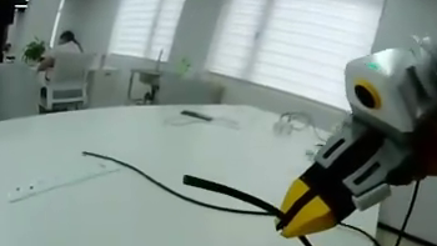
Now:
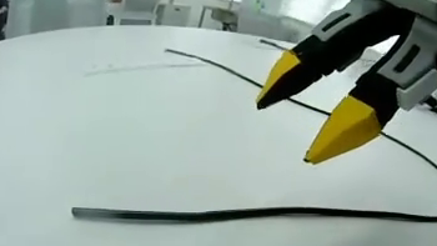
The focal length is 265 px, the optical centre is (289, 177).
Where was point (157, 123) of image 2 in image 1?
out of view
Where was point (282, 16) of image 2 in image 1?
[207, 73]
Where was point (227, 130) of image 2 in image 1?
out of view
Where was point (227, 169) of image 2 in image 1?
out of view
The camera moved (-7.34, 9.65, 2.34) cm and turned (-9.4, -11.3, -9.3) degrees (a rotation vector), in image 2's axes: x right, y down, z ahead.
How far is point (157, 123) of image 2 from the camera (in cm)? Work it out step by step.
Match in image 1: out of view, so can't triangulate
Depth ≈ 29.2 cm
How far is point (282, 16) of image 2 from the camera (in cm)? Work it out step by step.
Match in image 1: (207, 73)
Lens distortion: too large to triangulate
Depth ≈ 268.6 cm
